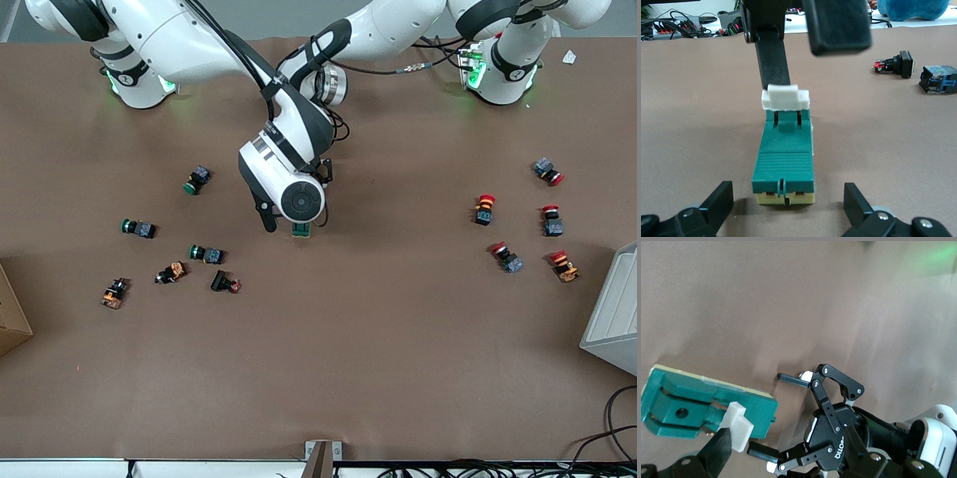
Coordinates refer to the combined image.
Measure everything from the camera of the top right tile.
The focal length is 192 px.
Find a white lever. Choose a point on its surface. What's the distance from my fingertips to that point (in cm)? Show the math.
Where the fingertips would meet: at (788, 192), depth ≈ 16.4 cm
White lever: at (785, 97), depth ≈ 16.7 cm
Ahead = object depth - fingertip depth = 16.7 - 16.4 = 0.3 cm
Right of the fingertips ≈ -0.2 cm
Down from the fingertips ≈ -8.2 cm
Distance = √(ahead² + right² + down²) = √(0.3² + (-0.2)² + (-8.2)²) = 8.2 cm
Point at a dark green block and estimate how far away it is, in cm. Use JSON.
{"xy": [784, 157], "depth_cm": 14.6}
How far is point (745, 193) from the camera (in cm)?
15.7
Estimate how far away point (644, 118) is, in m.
0.257
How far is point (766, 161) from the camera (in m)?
0.143
